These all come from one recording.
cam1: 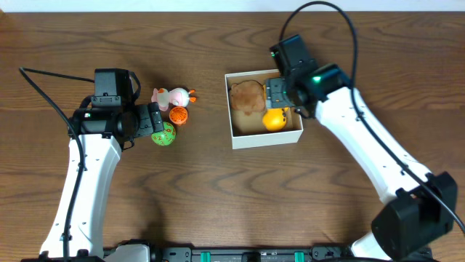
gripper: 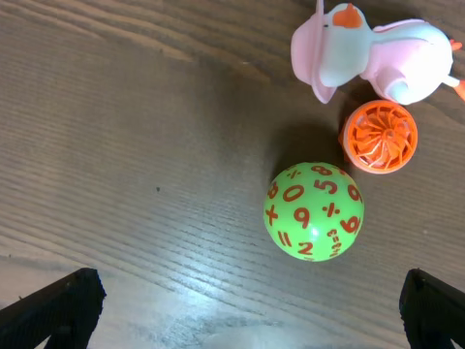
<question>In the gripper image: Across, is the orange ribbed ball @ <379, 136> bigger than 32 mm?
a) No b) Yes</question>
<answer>b</answer>
